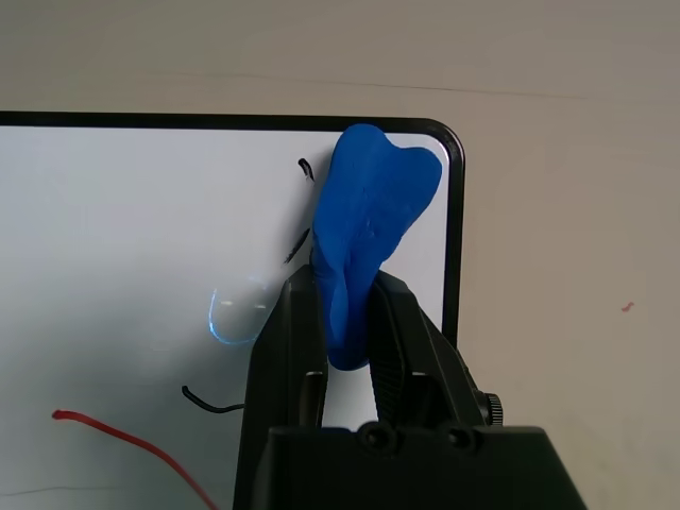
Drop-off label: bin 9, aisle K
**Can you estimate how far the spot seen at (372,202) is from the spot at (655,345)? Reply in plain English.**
Straight-line distance, the spot at (655,345) to the spot seen at (372,202): 6.3 in.

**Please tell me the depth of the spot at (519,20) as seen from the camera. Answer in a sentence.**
The z-distance from the camera to the spot at (519,20) is 7.4 in.

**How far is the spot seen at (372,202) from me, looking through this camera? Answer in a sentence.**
The depth of the spot seen at (372,202) is 5.2 in.

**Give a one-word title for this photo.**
Wiping

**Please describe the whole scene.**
A black gripper holds a soft-looking blue item in front of a whiteboard with a dark rounded frame. The board has some black marks and a red line on it, along with a bluish glare. A plain beige surface surrounds the board.

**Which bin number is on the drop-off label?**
Bin 9

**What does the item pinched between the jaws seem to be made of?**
It seems to be made of a soft, pliable material, perhaps putty or rubber.

